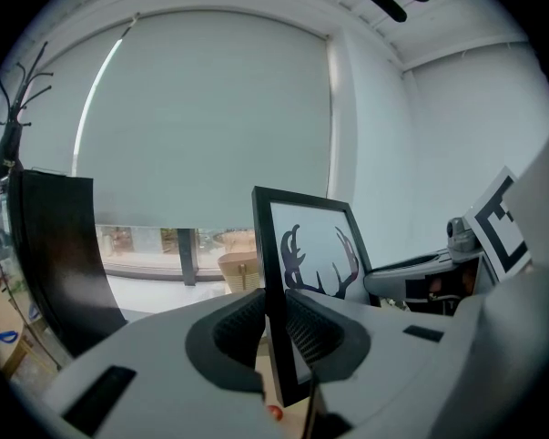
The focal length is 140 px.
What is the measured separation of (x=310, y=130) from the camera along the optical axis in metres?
0.78

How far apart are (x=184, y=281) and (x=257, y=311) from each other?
0.90 m

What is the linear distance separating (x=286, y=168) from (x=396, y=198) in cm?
68.2

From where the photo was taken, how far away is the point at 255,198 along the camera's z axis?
0.449 ft

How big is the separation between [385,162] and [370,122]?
0.934 ft

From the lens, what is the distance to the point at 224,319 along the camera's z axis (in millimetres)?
61

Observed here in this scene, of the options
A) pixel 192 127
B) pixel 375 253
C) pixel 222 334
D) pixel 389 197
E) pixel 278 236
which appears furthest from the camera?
pixel 375 253

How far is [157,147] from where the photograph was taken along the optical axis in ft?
1.70

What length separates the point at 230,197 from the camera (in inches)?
27.38

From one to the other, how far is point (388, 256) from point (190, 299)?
121.6 centimetres

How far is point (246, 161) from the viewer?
27.12 inches

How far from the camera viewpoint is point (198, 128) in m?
0.57

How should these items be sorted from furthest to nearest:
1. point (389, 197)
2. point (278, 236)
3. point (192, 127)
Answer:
point (389, 197), point (192, 127), point (278, 236)

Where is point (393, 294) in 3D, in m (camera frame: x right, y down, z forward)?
(0.132, 0.082, 0.112)

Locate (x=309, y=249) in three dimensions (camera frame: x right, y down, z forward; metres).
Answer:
(0.036, 0.030, 0.137)

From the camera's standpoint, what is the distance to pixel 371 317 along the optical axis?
56 mm

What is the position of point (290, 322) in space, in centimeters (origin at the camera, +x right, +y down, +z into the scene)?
(1.3, 8.2, 9.3)

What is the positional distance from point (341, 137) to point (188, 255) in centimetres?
120.8

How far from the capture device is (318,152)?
822 mm

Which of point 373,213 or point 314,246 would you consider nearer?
point 314,246

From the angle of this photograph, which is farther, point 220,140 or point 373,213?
point 373,213

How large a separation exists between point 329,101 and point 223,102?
73.1cm

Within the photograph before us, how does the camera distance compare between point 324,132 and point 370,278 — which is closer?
point 370,278
